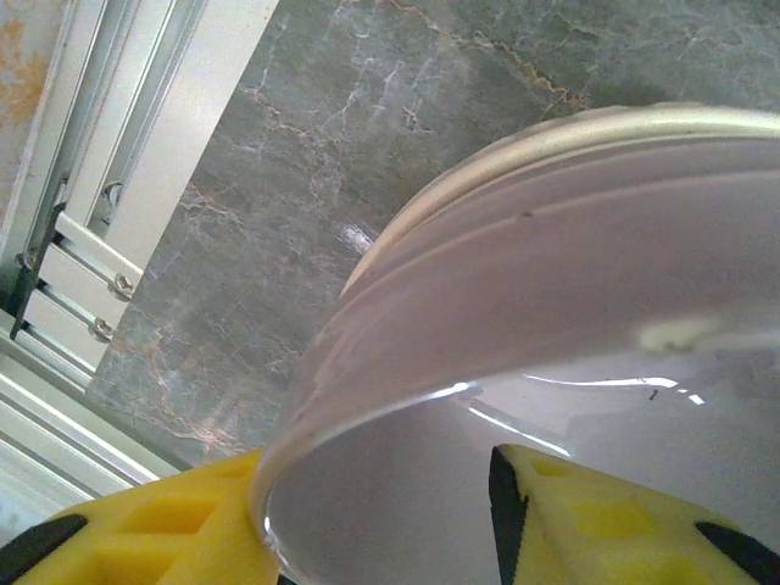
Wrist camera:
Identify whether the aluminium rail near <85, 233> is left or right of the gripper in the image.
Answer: Left.
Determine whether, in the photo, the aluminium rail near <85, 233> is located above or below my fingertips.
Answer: Above.
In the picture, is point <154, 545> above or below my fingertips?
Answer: Below.
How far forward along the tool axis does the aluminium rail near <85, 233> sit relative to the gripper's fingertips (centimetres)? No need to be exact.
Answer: About 12 centimetres.
